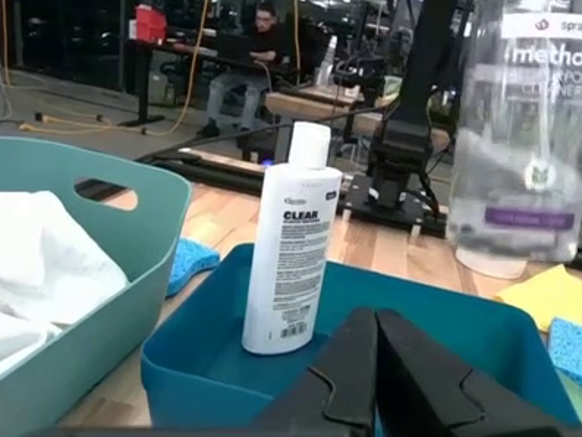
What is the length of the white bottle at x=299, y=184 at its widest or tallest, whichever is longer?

~181 mm.

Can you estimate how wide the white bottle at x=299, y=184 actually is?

~53 mm.

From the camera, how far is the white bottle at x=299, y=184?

~331 mm.

